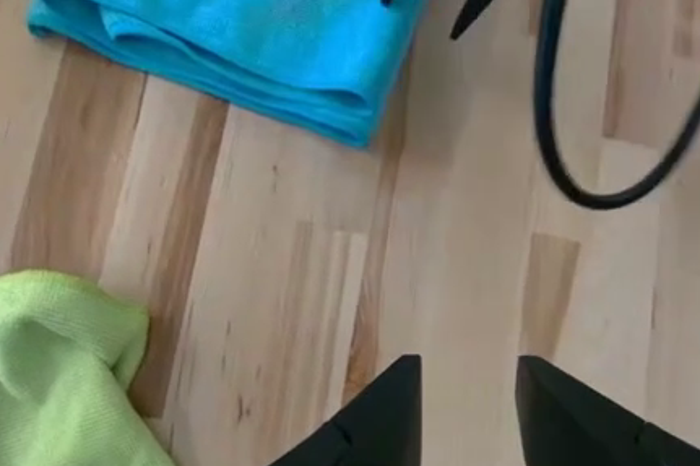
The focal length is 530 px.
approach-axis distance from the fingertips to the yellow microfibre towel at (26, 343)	0.11 meters.
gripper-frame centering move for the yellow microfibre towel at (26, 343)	0.19 meters left; 0.05 meters down.
